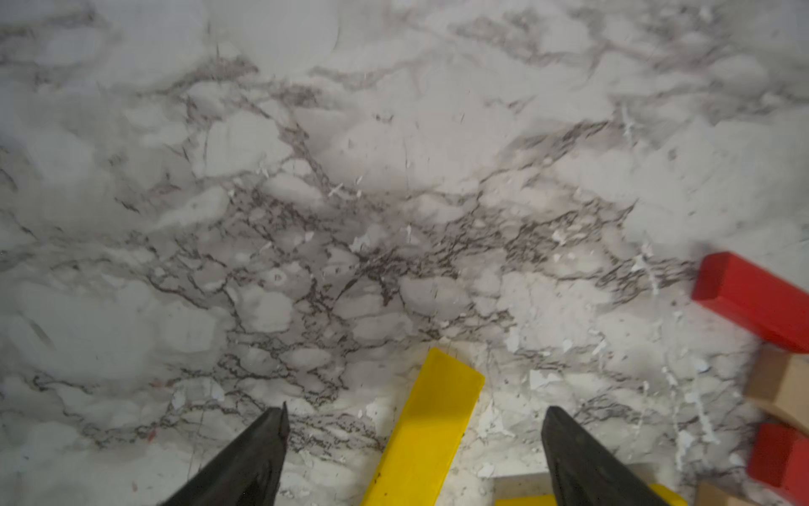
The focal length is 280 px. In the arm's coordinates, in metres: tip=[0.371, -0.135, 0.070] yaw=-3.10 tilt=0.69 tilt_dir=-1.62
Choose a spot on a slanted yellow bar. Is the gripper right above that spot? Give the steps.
Slanted yellow bar: at (431, 434)
Going straight down, the gripper lands at: (400, 383)
Offset right in the picture ~ 0.014 m
Offset up in the picture ~ -0.020 m
Picture right, in the arm's axes = (cos(yaw), sin(yaw)) = (cos(-3.10), sin(-3.10)) = (-0.999, -0.042)
Picture up, in the arm's axes = (-sin(yaw), cos(yaw)) = (0.042, -0.999)
Move = offset right * picture right + offset up * picture up = 0.014 * (-0.999, -0.042) + (-0.020) * (0.042, -0.999) = (-0.015, 0.019) m
Target = tip + move = (0.371, -0.135) + (-0.015, 0.019) = (0.356, -0.116) m
Distance to move = sqrt((-0.015)**2 + 0.019**2) = 0.024 m
Lined up (within 0.02 m)? 0.024 >= 0.02, so no
